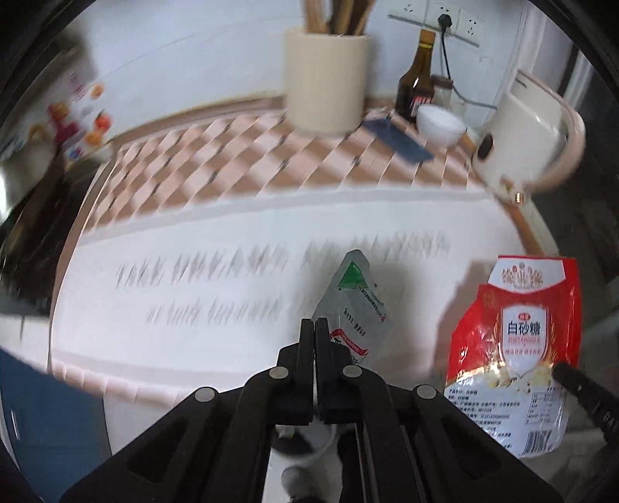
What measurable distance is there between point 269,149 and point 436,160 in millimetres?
334

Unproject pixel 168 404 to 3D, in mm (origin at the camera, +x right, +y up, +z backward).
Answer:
(-169, -169, -206)

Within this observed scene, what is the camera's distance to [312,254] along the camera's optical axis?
300 mm

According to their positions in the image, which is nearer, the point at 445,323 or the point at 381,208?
the point at 445,323

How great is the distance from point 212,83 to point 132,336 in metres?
0.53

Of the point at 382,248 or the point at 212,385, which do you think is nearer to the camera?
the point at 212,385

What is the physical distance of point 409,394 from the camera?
0.07 metres

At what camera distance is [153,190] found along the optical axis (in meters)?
0.37

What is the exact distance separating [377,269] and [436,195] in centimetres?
19.2

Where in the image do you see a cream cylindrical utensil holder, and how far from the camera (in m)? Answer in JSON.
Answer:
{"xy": [327, 82], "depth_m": 0.317}

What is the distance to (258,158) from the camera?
1.295 ft

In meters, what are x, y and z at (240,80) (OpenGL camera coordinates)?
(-0.161, 0.416, -0.404)

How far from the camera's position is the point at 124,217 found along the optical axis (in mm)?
341

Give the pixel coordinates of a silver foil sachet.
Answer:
[354,305]

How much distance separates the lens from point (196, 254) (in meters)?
0.30

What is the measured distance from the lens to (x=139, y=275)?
285mm

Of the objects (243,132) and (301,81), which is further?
(243,132)

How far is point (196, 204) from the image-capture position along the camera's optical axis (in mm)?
346

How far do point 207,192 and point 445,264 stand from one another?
384 millimetres
